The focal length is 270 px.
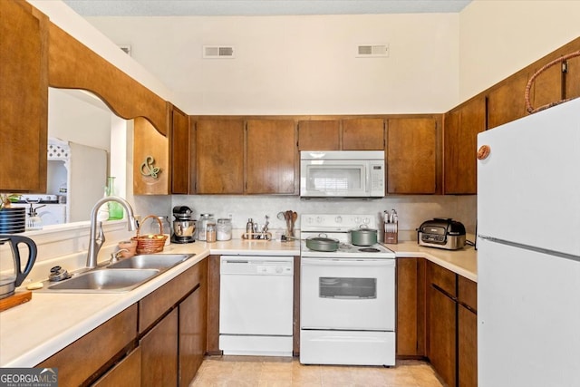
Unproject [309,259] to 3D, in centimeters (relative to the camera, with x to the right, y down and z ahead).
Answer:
(16, 56, 231)

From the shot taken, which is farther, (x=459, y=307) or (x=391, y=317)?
(x=391, y=317)

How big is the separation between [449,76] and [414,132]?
0.88m

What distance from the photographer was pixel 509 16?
2.24 m

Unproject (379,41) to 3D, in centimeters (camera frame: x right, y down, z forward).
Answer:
(97, -165, 297)

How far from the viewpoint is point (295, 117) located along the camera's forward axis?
274 centimetres

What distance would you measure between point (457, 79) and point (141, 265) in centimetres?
352

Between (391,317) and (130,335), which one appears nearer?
(130,335)

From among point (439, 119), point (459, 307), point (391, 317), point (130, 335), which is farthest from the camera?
point (439, 119)

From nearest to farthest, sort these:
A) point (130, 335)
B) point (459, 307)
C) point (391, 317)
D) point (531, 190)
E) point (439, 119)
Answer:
point (531, 190) < point (130, 335) < point (459, 307) < point (391, 317) < point (439, 119)

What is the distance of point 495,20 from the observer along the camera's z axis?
2.40 metres

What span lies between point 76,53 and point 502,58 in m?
3.08

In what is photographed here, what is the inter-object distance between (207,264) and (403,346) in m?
1.80

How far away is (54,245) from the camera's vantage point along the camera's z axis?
1.61 m

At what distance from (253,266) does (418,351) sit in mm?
1561

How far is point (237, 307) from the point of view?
2342 mm

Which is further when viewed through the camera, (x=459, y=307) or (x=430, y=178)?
(x=430, y=178)

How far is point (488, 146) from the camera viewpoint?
47.4 inches

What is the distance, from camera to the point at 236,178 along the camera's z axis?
2748 mm

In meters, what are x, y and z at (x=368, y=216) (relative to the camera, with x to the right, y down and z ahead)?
(0.82, 0.24, 2.88)

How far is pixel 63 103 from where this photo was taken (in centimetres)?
236

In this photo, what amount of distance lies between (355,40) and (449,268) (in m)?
2.46

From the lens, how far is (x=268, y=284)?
2.33 metres
